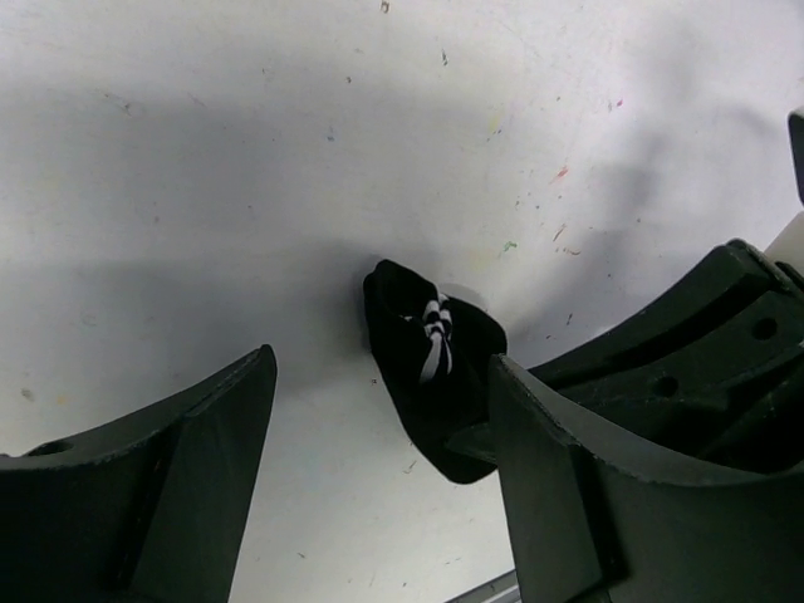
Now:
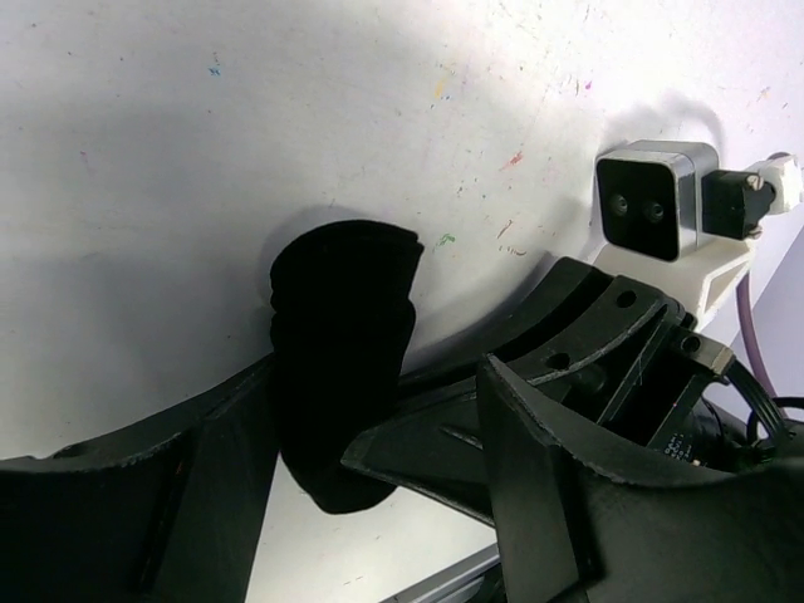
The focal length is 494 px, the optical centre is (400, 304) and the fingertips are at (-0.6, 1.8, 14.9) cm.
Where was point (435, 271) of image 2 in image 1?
[501, 274]
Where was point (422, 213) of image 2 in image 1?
[487, 226]
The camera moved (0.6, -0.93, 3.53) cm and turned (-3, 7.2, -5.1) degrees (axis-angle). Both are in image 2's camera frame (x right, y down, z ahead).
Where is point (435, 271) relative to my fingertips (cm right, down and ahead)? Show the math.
In image 1: (501, 274)
Lens distortion: small
With the camera's turn undone = (501, 274) rotated by (3, -7.2, 5.1) degrees = (441, 255)
Disparity in y = 255 - 271 = -16 px
Pixels from centre = 255 - 304 = -49 px
Depth = (focal length * move down - pixels from centre * move ahead) / disparity = (494 * (-0.93) - (-49) * 3.53) / (-16) = (-459.42 - (-172.97)) / (-16) = -286.45 / (-16) = 17.9 cm
Right of the camera = (x - centre x) * depth / focal length = (435 - 400) * 17.9 / 494 = 1.3 cm
Down from the camera = (y - centre y) * depth / focal length = (271 - 304) * 17.9 / 494 = -1.2 cm
From the fingertips = (right, down, depth) - fingertips = (1.3, -1.2, 17.9) - (-0.6, 1.8, 14.9) = (1.9, -3.0, 3.0) cm
Is that point where the fingertips would close? no
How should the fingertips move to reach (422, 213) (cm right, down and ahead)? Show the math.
In image 1: (487, 226)
Lens distortion: small, but the shift is too small to rely on once the turn is undone
Estimated depth: about 16.0 cm
Right of the camera = (x - centre x) * depth / focal length = (422 - 400) * 16.0 / 494 = 0.7 cm
Down from the camera = (y - centre y) * depth / focal length = (213 - 304) * 16.0 / 494 = -2.9 cm
From the fingertips = (right, down, depth) - fingertips = (0.7, -2.9, 16.0) - (-0.6, 1.8, 14.9) = (1.3, -4.7, 1.1) cm
Is that point where the fingertips would close? no
